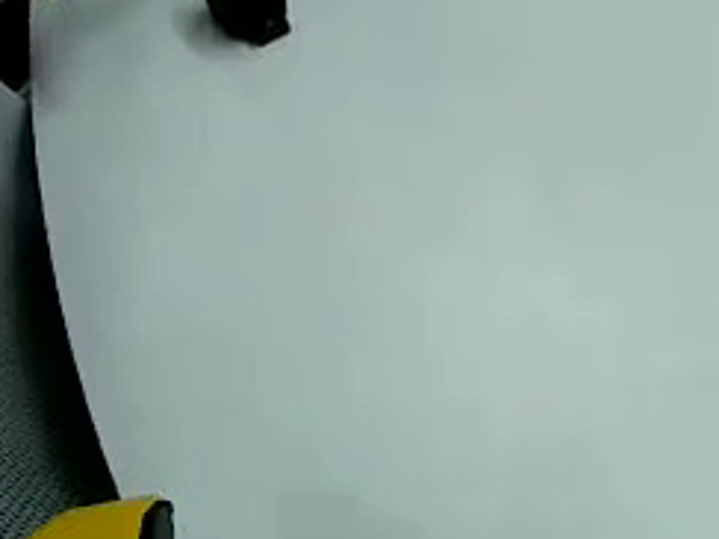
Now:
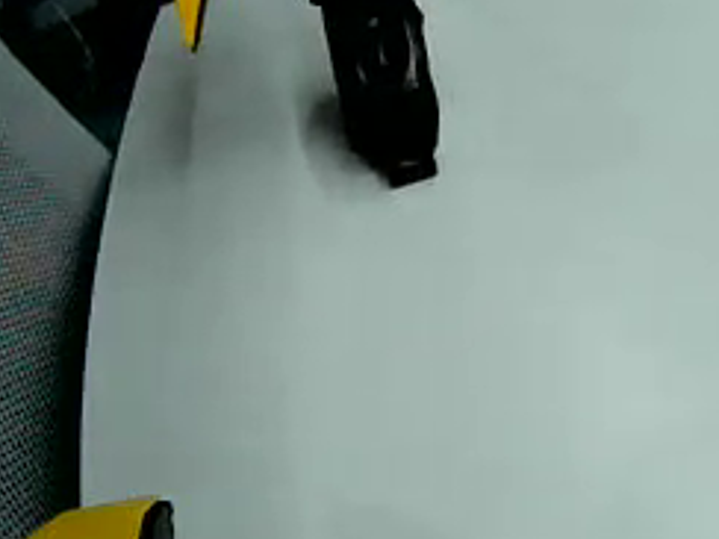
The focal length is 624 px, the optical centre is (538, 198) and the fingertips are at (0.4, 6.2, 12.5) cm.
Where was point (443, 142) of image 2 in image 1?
[292, 13]
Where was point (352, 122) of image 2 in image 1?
[219, 9]
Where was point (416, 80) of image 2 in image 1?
out of view
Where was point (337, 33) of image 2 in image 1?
out of view
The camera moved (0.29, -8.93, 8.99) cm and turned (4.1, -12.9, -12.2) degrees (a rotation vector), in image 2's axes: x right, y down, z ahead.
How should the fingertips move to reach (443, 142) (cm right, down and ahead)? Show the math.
Match in image 1: (292, 13)
Lens distortion: too large to triangulate
Depth by eye ~ 30.7 cm
Right of the camera = (x - centre x) * depth / focal length = (443 - 538) * 30.7 / 624 = -4.7 cm
Down from the camera = (y - centre y) * depth / focal length = (142 - 198) * 30.7 / 624 = -2.8 cm
From the fingertips = (right, down, depth) - fingertips = (-4.7, -2.8, 30.7) - (0.4, 6.2, 12.5) = (-5.1, -9.0, 18.2) cm
Between the fingers? no
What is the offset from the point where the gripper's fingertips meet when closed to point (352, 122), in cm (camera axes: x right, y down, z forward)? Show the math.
Match in image 1: (219, 9)
Lens distortion: too large to triangulate
Depth by eye ~ 29.7 cm
Right of the camera ~ -9.2 cm
Down from the camera ~ -3.8 cm
From the fingertips = (right, down, depth) - fingertips = (-9.2, -3.8, 29.7) - (0.4, 6.2, 12.5) = (-9.6, -10.0, 17.2) cm
Between the fingers? no
